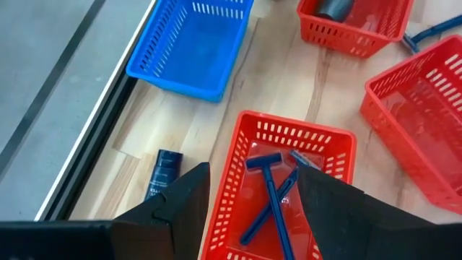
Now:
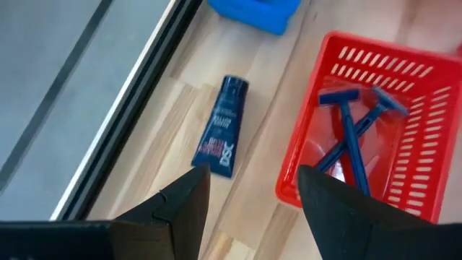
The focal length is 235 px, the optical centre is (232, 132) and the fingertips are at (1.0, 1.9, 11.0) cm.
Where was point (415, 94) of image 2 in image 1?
[327, 155]
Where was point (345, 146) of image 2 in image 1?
[270, 210]
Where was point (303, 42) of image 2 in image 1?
[232, 110]
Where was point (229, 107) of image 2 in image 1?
[164, 180]
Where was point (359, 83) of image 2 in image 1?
[280, 147]
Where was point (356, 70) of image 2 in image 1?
[276, 136]
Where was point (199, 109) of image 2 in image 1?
[140, 178]
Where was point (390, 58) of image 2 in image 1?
[297, 129]
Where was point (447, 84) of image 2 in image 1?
[344, 151]
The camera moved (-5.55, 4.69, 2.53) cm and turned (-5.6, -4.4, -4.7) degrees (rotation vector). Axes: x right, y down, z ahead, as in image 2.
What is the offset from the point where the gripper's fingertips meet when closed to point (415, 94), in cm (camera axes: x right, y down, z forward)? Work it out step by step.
In image 1: (327, 155)
Lens distortion: small
Without the rotation = (327, 155) rotated by (5.6, 4.4, 4.7) degrees = (347, 141)
Disparity in x = 347 − 415 = -68 px
Pixels from centre = 347 − 232 = 115 px
Depth = (focal length × move right − pixels from centre × move ahead) / disparity = (235 × (-5.55) − 115 × 2.53) / (-68) = (-1304.25 − 290.95) / (-68) = -1595.2 / (-68) = 23.5 cm
Right of the camera ≈ 18.6 cm
Down from the camera ≈ -3.8 cm
Offset = (right, down, depth) − fingertips = (18.6, -3.8, 23.5) − (1.0, 1.9, 11.0) = (17.6, -5.7, 12.5) cm
Between the fingers? no
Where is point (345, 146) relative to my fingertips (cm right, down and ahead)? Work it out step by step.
In image 1: (270, 210)
Lens distortion: small
Without the rotation = (270, 210) rotated by (5.6, 4.4, 4.7) degrees = (282, 190)
Disparity in x = 282 − 345 = -63 px
Pixels from centre = 282 − 232 = 50 px
Depth = (focal length × move right − pixels from centre × move ahead) / disparity = (235 × (-5.55) − 50 × 2.53) / (-63) = (-1304.25 − 126.5) / (-63) = -1430.75 / (-63) = 22.7 cm
Right of the camera = (x − centre x) × depth / focal length = (345 − 232) × 22.7 / 235 = 10.9 cm
Down from the camera = (y − centre y) × depth / focal length = (146 − 132) × 22.7 / 235 = 1.4 cm
Offset = (right, down, depth) − fingertips = (10.9, 1.4, 22.7) − (1.0, 1.9, 11.0) = (9.9, -0.5, 11.7) cm
Between the fingers? no
